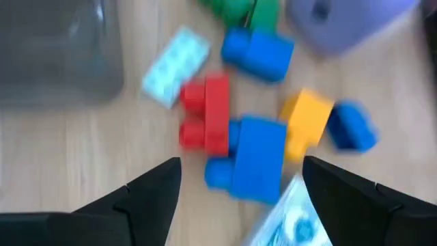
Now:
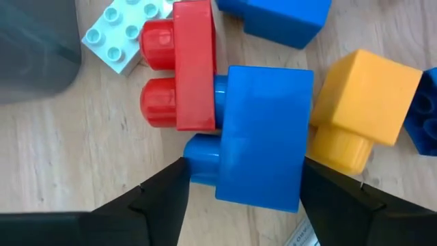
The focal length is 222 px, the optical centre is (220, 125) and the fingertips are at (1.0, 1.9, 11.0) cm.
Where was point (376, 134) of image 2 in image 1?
[309, 134]
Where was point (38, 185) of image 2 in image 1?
[82, 173]
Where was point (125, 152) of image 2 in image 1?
[153, 152]
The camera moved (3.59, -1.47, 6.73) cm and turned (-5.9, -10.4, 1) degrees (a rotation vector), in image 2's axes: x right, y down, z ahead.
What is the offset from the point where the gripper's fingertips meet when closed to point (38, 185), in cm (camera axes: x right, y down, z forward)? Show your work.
Match in image 1: (82, 173)
Lens distortion: small
Corrected for the turn = (82, 173) rotated by (5.9, 10.4, -1) degrees = (135, 148)
Disparity in x = 135 - 38 = 97 px
Pixels from centre = 135 - 220 = -85 px
Depth = (focal length * move right - pixels from centre * move ahead) / disparity = (222 * 3.59 - (-85) * 6.73) / 97 = (796.98 - (-572.05)) / 97 = 1369.03 / 97 = 14.1 cm
Right of the camera: about -11.7 cm
Down from the camera: about 3.9 cm
From the fingertips = (right, down, depth) - fingertips = (-11.7, 3.9, 14.1) - (1.0, 1.9, 11.0) = (-12.7, 2.0, 3.1) cm
Would the fingertips close on that exact spot? no
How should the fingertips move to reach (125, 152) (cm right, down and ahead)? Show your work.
Match in image 1: (153, 152)
Lens distortion: small
Corrected for the turn = (153, 152) rotated by (5.9, 10.4, -1) degrees = (196, 129)
Disparity in x = 196 - 125 = 71 px
Pixels from centre = 196 - 220 = -24 px
Depth = (focal length * move right - pixels from centre * move ahead) / disparity = (222 * 3.59 - (-24) * 6.73) / 71 = (796.98 - (-161.52)) / 71 = 958.5 / 71 = 13.5 cm
Right of the camera = (x - centre x) * depth / focal length = (125 - 220) * 13.5 / 222 = -5.8 cm
Down from the camera = (y - centre y) * depth / focal length = (152 - 125) * 13.5 / 222 = 1.6 cm
From the fingertips = (right, down, depth) - fingertips = (-5.8, 1.6, 13.5) - (1.0, 1.9, 11.0) = (-6.8, -0.3, 2.5) cm
Would the fingertips close on that exact spot? no
